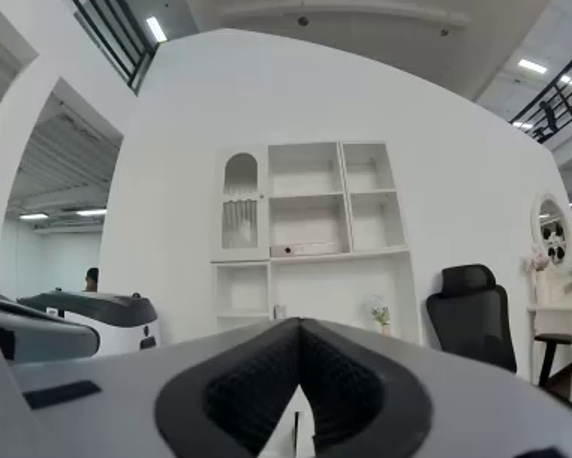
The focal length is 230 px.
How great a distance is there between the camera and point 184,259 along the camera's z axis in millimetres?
1396

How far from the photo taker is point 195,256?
1393 millimetres

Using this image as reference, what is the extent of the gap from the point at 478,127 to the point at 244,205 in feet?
6.605

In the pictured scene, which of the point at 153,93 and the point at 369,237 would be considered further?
the point at 153,93

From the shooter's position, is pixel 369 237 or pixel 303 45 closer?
pixel 369 237

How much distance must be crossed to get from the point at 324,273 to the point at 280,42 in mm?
2188

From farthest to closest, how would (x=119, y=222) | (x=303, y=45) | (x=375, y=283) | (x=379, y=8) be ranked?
(x=379, y=8)
(x=303, y=45)
(x=119, y=222)
(x=375, y=283)

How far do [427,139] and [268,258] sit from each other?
1.445 metres

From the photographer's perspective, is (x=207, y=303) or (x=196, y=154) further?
(x=196, y=154)

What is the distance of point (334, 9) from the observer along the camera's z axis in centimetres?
339.3

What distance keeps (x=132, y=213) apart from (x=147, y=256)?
36.8cm

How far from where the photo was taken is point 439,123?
1468mm

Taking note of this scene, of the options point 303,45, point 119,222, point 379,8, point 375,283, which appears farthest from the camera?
point 379,8

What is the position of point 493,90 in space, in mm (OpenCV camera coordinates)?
(4957, -3278, 3566)

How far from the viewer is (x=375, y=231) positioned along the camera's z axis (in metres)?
1.324

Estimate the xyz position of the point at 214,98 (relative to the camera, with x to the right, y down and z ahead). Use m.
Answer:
(-0.617, -1.088, 1.699)

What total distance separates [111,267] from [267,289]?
1.163 metres

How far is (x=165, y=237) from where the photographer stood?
144.4 centimetres

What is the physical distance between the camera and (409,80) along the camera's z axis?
5.249 ft

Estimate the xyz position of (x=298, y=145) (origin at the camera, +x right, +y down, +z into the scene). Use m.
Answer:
(0.069, -0.480, 1.252)

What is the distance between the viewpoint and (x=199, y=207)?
1466mm

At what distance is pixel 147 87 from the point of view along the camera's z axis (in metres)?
1.861

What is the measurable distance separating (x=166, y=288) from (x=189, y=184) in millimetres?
705
